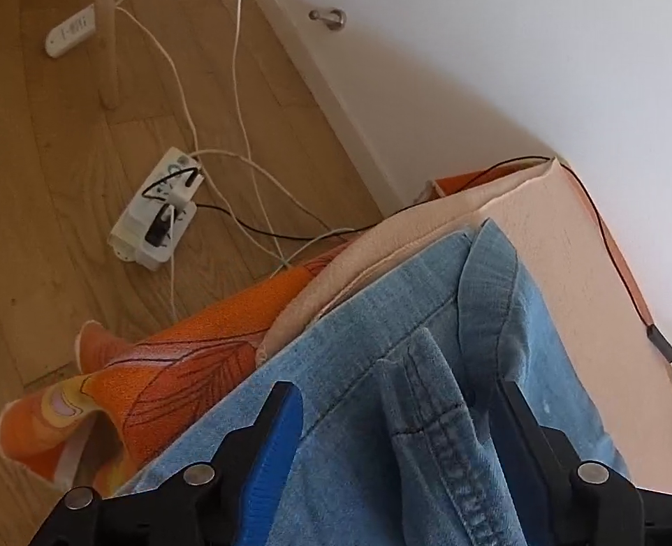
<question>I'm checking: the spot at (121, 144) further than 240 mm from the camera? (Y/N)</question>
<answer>Y.</answer>
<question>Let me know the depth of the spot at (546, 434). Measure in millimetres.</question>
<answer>83 mm.</answer>
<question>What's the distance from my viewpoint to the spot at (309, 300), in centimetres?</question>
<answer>15.7 cm.</answer>
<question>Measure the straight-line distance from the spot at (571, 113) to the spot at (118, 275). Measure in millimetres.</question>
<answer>636 mm.</answer>
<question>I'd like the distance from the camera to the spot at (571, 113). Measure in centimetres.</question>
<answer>53.3 cm.</answer>
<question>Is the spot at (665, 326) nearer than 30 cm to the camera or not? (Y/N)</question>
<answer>N.</answer>
